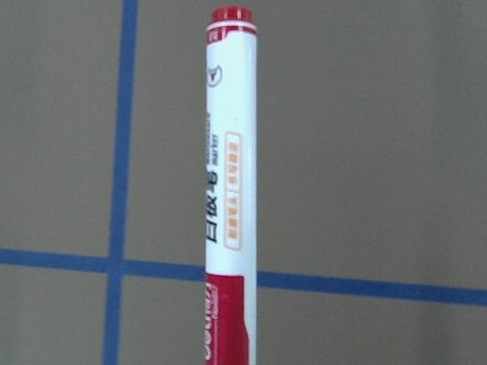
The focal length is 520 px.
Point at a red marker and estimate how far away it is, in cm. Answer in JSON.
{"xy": [230, 304], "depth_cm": 13.3}
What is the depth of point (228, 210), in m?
0.13
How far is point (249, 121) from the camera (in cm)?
13.7
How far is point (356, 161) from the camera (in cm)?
32.2
